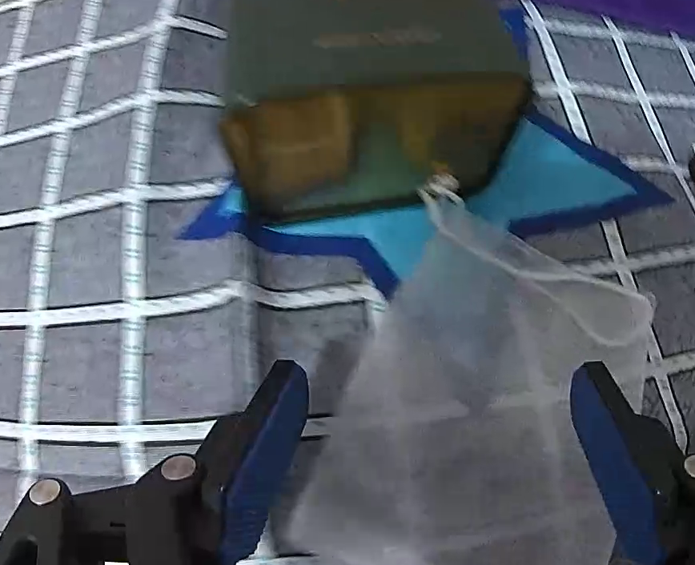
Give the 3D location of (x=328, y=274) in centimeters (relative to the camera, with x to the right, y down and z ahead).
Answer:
(-0.6, -0.3, 15.3)

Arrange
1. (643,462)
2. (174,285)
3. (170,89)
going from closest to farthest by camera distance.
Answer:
1. (643,462)
2. (174,285)
3. (170,89)

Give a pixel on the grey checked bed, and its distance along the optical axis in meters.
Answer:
(48, 208), 0.162 meters

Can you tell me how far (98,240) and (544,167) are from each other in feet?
0.531

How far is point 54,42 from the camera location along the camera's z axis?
7.17 inches

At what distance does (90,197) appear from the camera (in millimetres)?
162

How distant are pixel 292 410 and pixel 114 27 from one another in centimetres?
18.3

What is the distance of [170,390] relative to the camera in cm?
13.7

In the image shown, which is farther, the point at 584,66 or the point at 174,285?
the point at 584,66

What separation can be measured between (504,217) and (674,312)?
0.070 m

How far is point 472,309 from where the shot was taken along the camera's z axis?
0.146 meters

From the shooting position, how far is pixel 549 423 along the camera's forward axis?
0.428 ft

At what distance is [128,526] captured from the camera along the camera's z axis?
0.216 feet

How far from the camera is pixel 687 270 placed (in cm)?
14.7

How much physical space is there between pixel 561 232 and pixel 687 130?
3.67 inches

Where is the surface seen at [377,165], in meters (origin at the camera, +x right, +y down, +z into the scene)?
(0.008, -0.033, 0.137)

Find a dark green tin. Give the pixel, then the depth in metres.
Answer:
(360, 40), 0.108 metres

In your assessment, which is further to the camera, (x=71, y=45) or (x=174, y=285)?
(x=71, y=45)

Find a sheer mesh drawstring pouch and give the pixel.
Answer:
(488, 408)

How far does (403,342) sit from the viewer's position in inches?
5.65
